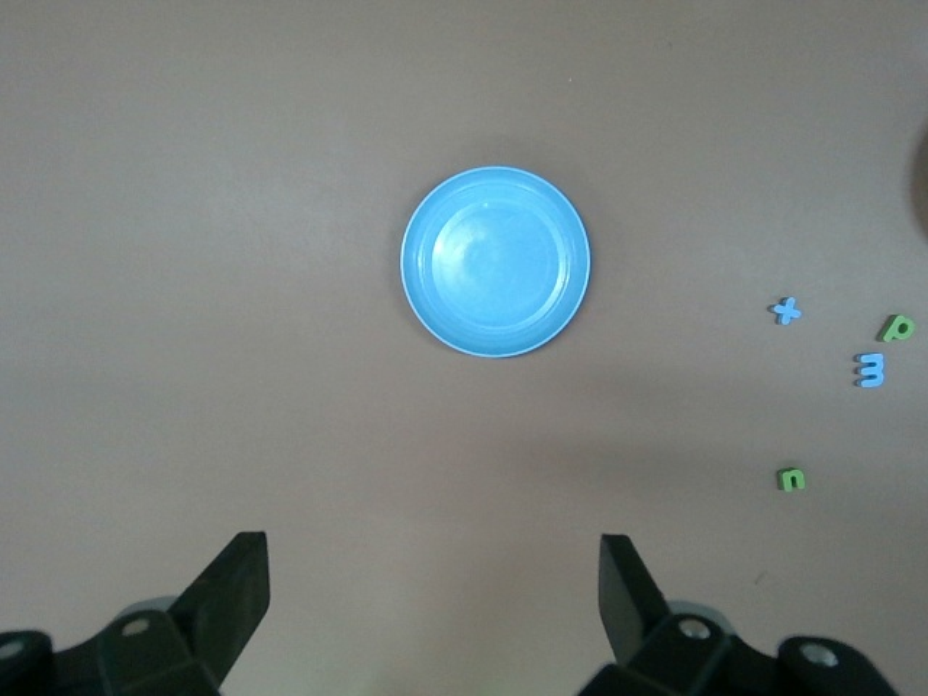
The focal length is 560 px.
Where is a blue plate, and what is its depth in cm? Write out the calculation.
Position in the image: (495, 260)
Edges: (428, 194), (562, 327)
Apparent size = √((562 − 428)² + (327 − 194)²) = 189 px
Actual size ≈ 19.9 cm
Depth = focal length × actual size ÷ apparent size = 560 × 19.9 ÷ 189 = 59.0 cm
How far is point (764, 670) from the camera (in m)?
0.100
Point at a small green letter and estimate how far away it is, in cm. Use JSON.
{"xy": [901, 326], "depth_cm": 61.1}
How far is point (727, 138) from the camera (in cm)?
59.2
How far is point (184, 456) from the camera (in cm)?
65.2
